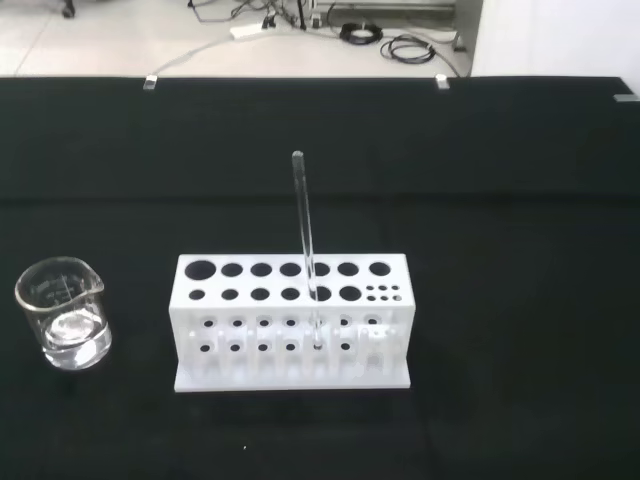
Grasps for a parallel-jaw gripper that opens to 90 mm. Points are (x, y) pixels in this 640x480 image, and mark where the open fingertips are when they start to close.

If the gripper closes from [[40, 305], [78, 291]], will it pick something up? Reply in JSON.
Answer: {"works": false, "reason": "too_narrow"}

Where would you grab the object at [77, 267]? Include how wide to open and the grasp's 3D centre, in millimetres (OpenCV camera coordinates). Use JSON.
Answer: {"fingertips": [[12, 319], [110, 284]], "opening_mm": 90, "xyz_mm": [-247, 58, 585]}

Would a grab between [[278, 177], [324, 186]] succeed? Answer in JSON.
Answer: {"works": true}

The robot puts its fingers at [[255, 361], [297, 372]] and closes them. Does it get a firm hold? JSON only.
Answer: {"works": false, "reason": "misses"}

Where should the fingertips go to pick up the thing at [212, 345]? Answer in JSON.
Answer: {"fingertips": [[270, 184], [320, 174]]}

